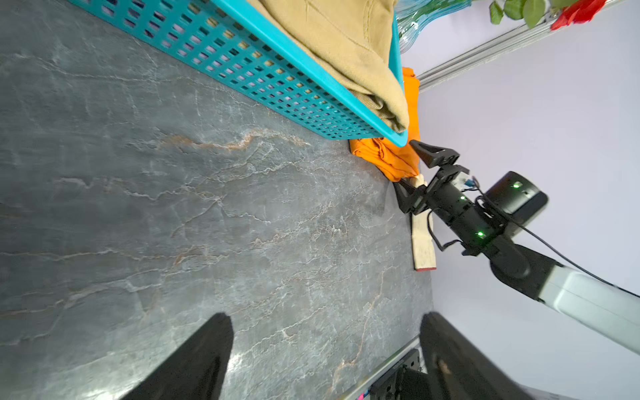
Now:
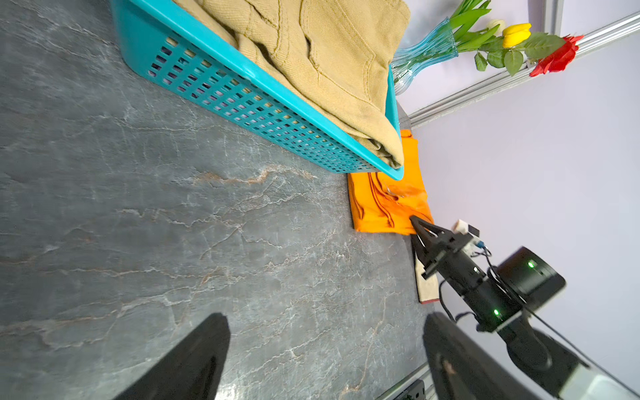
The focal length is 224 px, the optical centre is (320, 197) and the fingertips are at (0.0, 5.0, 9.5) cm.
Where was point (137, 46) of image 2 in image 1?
out of view
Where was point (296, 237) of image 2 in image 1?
[287, 211]
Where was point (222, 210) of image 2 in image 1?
[196, 180]
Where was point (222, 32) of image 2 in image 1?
out of view
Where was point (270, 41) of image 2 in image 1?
out of view
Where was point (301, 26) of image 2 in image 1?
out of view
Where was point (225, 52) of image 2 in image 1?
out of view
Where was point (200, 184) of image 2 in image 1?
[166, 149]
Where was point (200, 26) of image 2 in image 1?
out of view
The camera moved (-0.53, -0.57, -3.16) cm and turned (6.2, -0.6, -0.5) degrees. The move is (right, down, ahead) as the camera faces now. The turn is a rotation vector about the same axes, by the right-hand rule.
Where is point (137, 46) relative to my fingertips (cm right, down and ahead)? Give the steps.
In image 1: out of view, so can't triangulate
Depth ≈ 15.1 cm
Right of the camera ≈ -12.4 cm
Down from the camera ≈ -9.6 cm
From the fingertips = (right, down, depth) − fingertips = (-12.4, -9.6, 15.1) − (0.0, 5.0, 9.5) = (-12.4, -14.6, 5.6) cm
Between the fingers? no
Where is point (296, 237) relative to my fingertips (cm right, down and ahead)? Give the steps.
In image 1: (287, 211)
Lens distortion: small
Without the rotation = (287, 211) rotated by (-6.2, 0.6, 0.5) degrees = (289, 235)
Shift in x = 289 − 296 = -7 px, too small to triangulate
Depth ≈ 29.1 cm
Right of the camera ≈ -3.1 cm
Down from the camera ≈ 4.9 cm
From the fingertips = (right, down, depth) − fingertips = (-3.1, 4.9, 29.1) − (0.0, 5.0, 9.5) = (-3.1, -0.1, 19.6) cm
Between the fingers? no
